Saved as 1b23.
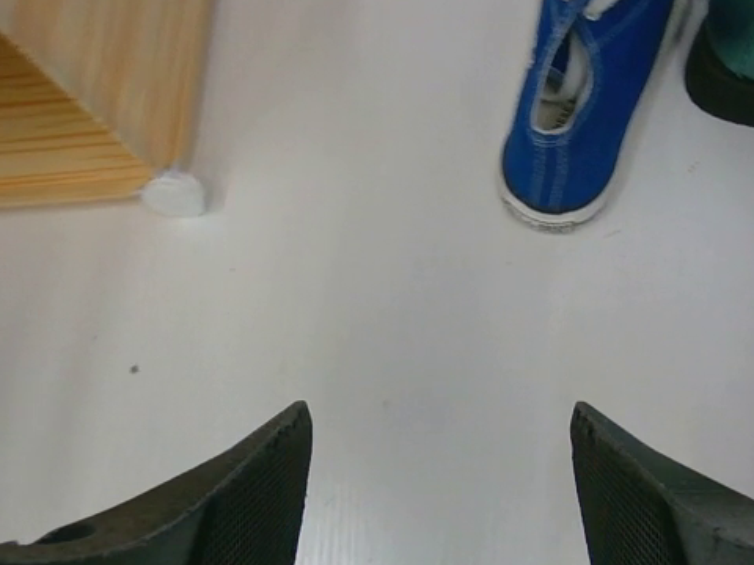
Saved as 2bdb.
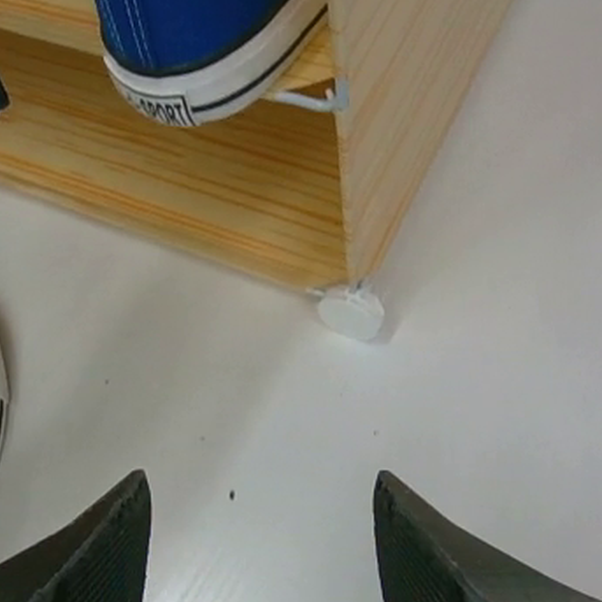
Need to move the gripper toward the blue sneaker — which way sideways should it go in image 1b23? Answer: right
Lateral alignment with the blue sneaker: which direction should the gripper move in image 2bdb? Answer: left
